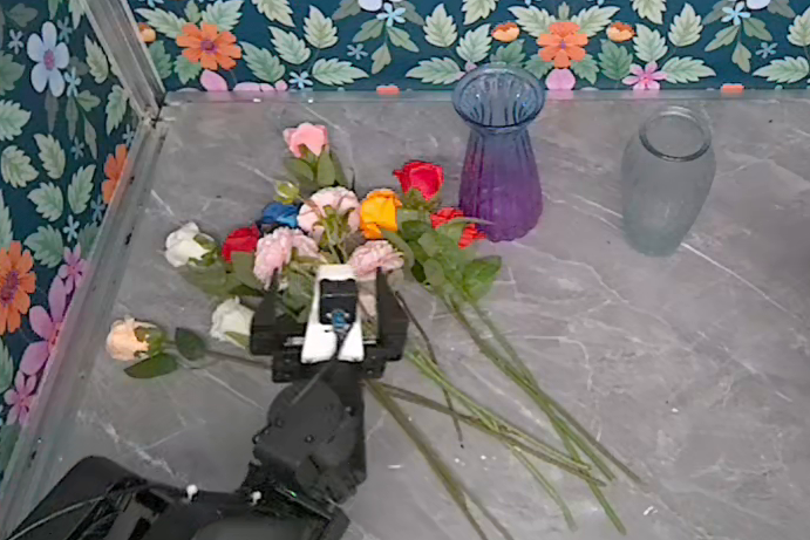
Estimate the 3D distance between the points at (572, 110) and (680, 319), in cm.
35.3
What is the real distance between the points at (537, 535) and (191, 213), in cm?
58.4
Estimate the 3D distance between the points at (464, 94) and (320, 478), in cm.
42.9
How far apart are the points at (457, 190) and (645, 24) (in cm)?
35.6
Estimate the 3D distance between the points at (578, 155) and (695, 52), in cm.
22.7
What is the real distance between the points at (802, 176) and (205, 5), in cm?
82.1
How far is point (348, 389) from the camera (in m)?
0.75
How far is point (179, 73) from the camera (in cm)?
123.6
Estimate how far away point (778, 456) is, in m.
0.90
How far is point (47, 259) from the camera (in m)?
1.03
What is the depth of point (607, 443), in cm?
90.7
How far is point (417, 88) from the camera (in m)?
1.24
